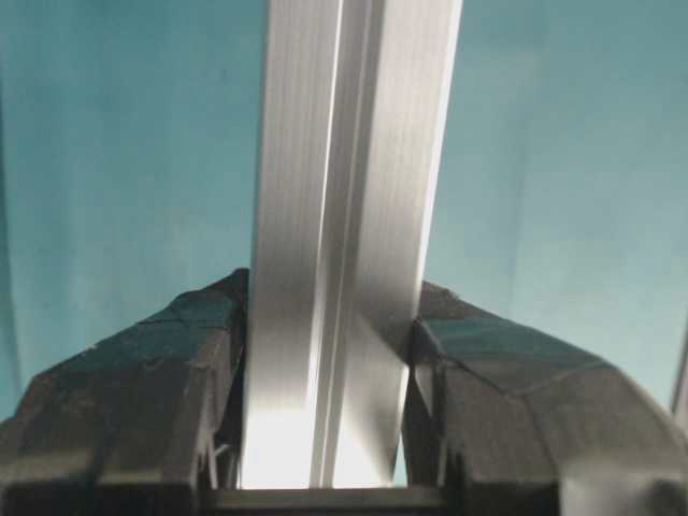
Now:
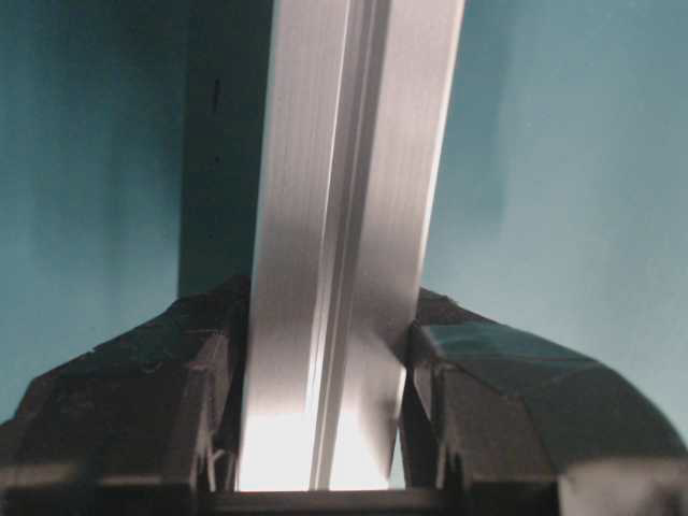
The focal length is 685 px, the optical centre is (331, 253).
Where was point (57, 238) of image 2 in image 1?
[185, 121]
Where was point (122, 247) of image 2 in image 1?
[212, 125]
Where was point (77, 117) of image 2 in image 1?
[193, 70]
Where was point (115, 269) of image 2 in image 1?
[210, 134]
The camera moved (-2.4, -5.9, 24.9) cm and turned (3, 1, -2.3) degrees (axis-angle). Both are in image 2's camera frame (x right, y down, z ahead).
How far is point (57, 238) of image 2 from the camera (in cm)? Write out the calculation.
In image 1: (185, 121)
Lens distortion: small
Without the rotation = (185, 121) rotated by (-3, -1, 2.3) degrees = (178, 151)
Shift in x = 178 - 57 = 121 px
Pixels from centre = 178 - 331 = -153 px
Depth = (focal length × move right - pixels from centre × move ahead) / shift = (685 × (-2.4) - (-153) × 24.9) / 121 = (-1644 - (-3809.7)) / 121 = 2165.7 / 121 = 17.9 cm
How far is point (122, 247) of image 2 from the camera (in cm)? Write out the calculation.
In image 1: (212, 125)
Lens distortion: small
Without the rotation = (212, 125) rotated by (-3, -1, 2.3) degrees = (205, 157)
Shift in y = 157 - 247 = -90 px
Pixels from centre = 157 - 253 = -96 px
Depth = (focal length × move down - pixels from centre × move ahead) / shift = (685 × (-5.9) - (-96) × 24.9) / (-90) = (-4041.5 - (-2390.4)) / (-90) = -1651.1 / (-90) = 18.3 cm
